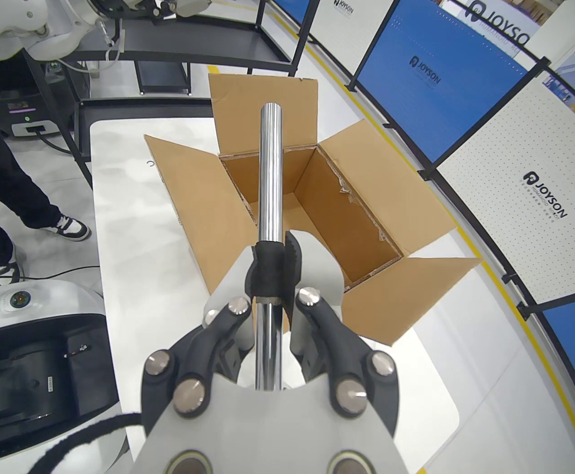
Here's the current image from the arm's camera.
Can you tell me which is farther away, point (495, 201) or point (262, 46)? Point (495, 201)
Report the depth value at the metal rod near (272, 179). About 0.140m
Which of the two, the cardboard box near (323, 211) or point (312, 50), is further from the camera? Point (312, 50)
